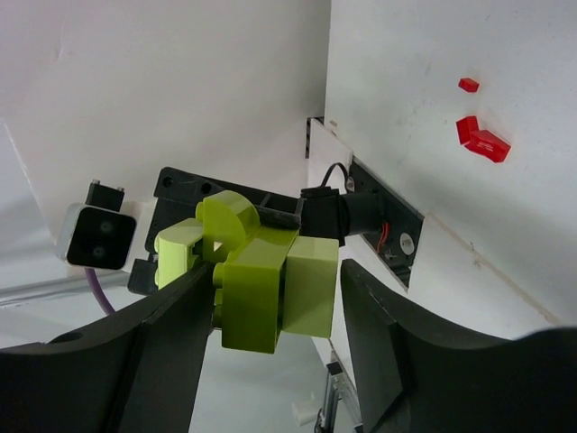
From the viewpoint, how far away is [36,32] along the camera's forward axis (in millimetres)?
540

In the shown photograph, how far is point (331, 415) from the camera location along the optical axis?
0.852 m

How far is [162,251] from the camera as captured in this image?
14.6 centimetres

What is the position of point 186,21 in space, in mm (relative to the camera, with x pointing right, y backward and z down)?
(-177, -600, -336)

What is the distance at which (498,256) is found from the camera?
335 mm

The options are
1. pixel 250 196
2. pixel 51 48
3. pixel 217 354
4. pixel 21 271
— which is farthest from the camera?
pixel 217 354

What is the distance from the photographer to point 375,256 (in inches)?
22.47

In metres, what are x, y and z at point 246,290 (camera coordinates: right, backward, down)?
(-0.015, -0.124, 0.025)

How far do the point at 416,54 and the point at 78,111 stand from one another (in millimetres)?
552

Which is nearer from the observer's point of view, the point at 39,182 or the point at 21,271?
the point at 39,182

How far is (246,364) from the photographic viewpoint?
41.68 inches

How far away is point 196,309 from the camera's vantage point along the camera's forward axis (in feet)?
0.385

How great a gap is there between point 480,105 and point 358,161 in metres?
0.260

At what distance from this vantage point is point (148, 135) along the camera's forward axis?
26.52 inches

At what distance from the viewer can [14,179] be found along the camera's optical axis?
66.3 centimetres

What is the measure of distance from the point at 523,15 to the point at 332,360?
753mm

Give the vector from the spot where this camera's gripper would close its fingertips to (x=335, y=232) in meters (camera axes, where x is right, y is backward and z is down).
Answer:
(0.066, -0.326, -0.002)

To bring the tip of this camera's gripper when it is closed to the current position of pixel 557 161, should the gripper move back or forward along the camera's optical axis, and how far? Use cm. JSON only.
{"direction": "forward", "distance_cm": 11.6}

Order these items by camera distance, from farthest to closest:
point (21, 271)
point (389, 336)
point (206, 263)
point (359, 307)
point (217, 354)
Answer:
point (217, 354), point (21, 271), point (206, 263), point (359, 307), point (389, 336)

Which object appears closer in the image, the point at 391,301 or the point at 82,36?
the point at 391,301

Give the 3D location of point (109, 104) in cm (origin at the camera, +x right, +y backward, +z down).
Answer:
(-31.9, -62.3, -20.3)

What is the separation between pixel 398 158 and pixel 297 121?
1.132 feet

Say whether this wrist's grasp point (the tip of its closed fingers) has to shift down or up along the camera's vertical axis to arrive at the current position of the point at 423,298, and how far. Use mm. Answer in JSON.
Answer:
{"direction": "down", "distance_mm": 84}

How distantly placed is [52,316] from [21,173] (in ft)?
1.139

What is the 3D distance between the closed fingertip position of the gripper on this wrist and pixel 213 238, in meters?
0.030

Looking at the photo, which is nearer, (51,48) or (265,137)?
(51,48)

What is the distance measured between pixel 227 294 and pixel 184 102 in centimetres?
62.0
